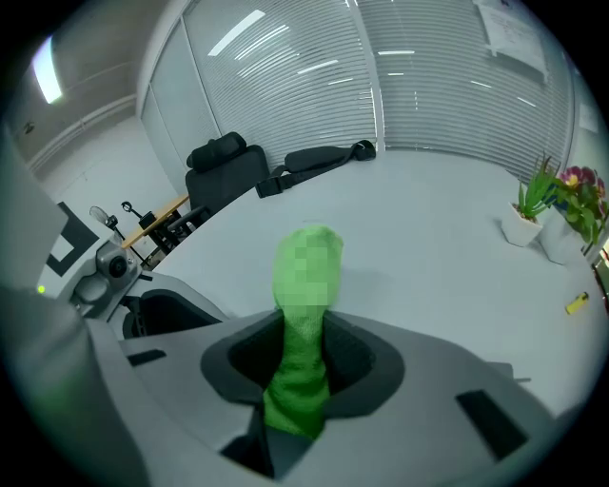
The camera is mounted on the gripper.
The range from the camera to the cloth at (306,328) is 95 millimeters.
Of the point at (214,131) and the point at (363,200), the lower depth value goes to the point at (363,200).
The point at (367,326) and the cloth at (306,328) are 45 millimeters apart.
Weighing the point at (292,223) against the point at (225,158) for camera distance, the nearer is the point at (292,223).
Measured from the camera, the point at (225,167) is 793 millimeters away.
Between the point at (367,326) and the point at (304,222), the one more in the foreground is the point at (367,326).
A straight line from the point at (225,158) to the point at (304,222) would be 877 millimeters long.
